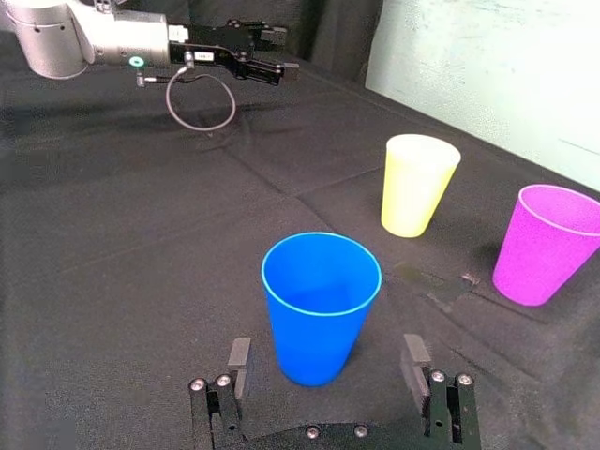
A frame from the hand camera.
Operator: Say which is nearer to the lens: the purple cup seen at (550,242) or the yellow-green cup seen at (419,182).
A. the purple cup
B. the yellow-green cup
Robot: A. the purple cup
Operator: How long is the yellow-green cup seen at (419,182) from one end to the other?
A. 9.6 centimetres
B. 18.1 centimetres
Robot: A. 9.6 centimetres
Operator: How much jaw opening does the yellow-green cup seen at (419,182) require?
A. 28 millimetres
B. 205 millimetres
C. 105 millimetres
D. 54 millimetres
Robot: D. 54 millimetres
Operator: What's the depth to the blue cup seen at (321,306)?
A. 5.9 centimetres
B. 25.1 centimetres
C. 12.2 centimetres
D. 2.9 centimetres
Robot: B. 25.1 centimetres
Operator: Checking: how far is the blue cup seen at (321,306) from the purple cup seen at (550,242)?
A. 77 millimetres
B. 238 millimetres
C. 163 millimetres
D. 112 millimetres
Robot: C. 163 millimetres
